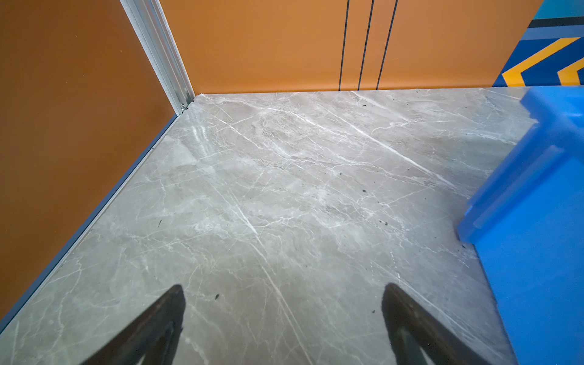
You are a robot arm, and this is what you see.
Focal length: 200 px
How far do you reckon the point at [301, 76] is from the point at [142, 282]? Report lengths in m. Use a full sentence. A straight line from the point at [301, 76] to the point at [142, 282] would be 0.399 m long.
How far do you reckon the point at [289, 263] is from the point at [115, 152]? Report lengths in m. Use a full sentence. A straight line from the point at [289, 263] to the point at [115, 152] would be 0.325 m long.
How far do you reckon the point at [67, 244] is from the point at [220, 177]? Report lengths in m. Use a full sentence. A straight line from the point at [67, 244] to the point at [220, 177] would be 0.190 m long.
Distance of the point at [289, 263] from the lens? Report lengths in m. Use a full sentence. Along the camera's viewing axis, the point at [289, 263] is 0.183 m out.
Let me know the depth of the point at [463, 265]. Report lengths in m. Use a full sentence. From the viewpoint of this photo, the point at [463, 265] is 0.169 m away.
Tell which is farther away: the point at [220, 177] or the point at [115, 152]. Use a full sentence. Of the two, the point at [220, 177] and the point at [115, 152], the farther is the point at [115, 152].
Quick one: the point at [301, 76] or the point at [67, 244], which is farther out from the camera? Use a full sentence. Of the point at [67, 244] and the point at [301, 76], the one sitting further away is the point at [301, 76].
